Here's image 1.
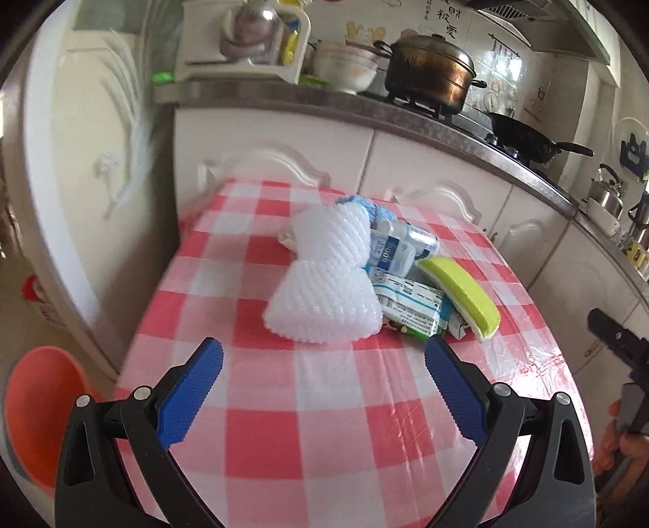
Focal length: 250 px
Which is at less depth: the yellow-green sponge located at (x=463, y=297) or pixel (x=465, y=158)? The yellow-green sponge located at (x=463, y=297).
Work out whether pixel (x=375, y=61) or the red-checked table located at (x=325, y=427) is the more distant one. Pixel (x=375, y=61).
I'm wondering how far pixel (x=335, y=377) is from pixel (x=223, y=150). 447 mm.
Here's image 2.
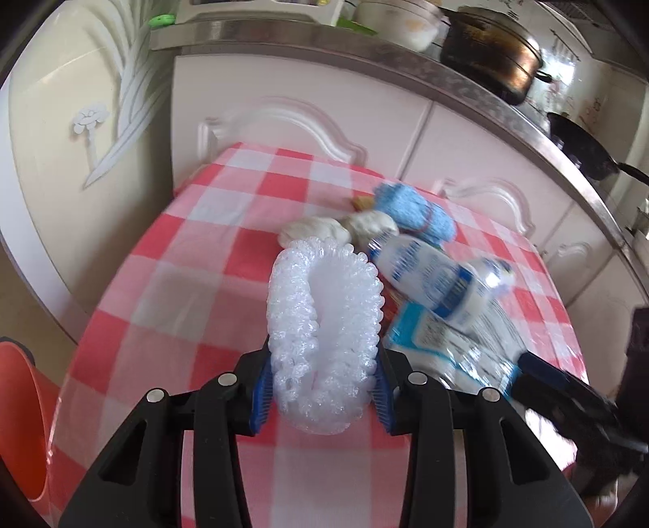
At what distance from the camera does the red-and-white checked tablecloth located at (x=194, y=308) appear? 153 mm.
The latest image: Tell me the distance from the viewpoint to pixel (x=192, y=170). 376 mm.
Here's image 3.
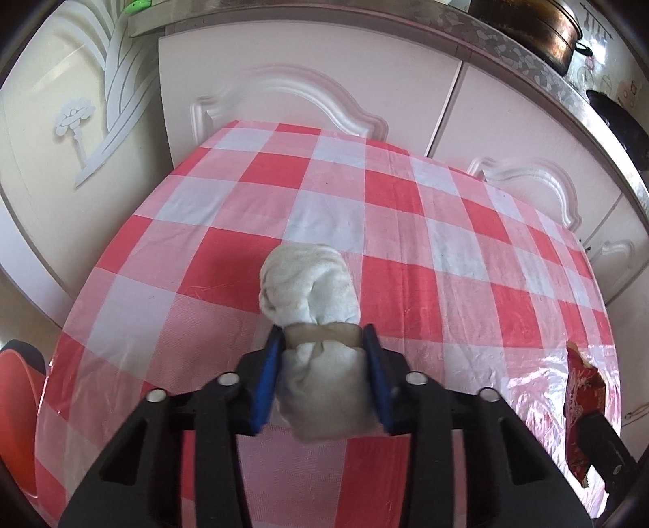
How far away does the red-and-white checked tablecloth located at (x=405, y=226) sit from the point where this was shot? 193 mm.
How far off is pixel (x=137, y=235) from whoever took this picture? 151 mm.
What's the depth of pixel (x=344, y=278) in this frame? 120 mm.
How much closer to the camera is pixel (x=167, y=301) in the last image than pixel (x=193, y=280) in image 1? 116 mm.
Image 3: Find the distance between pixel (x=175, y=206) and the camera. 172 mm.
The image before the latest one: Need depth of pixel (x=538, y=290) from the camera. 285 mm.
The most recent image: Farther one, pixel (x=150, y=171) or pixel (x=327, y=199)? Pixel (x=150, y=171).
